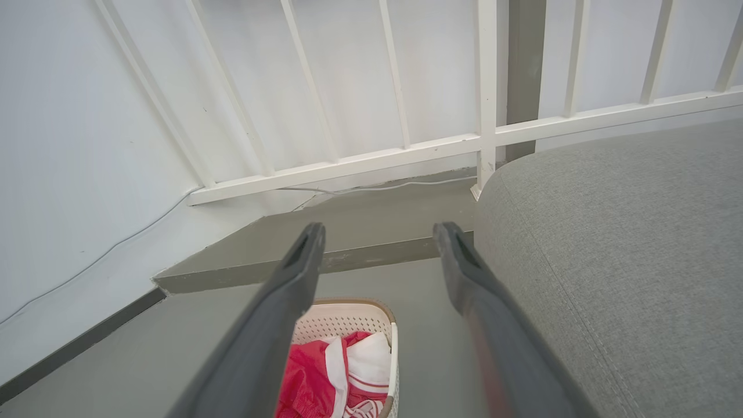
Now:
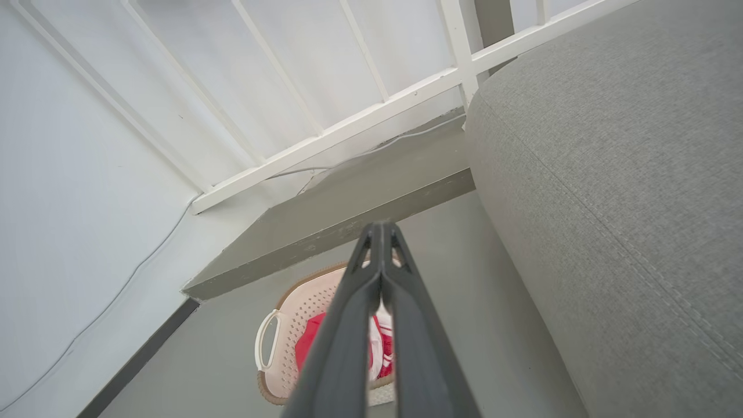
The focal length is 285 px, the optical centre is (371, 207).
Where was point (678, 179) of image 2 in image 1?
[680, 332]
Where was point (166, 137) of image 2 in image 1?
[185, 125]
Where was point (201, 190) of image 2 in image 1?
[202, 184]
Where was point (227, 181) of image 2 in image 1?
[232, 182]
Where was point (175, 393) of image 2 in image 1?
[116, 386]
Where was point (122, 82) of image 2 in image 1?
[160, 64]
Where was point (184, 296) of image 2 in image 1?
[153, 284]
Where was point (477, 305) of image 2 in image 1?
[450, 375]
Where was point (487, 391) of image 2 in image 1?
out of view
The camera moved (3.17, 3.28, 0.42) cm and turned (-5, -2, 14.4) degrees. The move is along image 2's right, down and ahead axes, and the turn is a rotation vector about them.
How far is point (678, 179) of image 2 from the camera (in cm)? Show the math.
In image 1: (680, 332)
Lens distortion: too large to triangulate
Depth ≈ 18.0 cm
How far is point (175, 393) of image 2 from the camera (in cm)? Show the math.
In image 1: (116, 386)
Lens distortion: too large to triangulate
Depth ≈ 71.0 cm
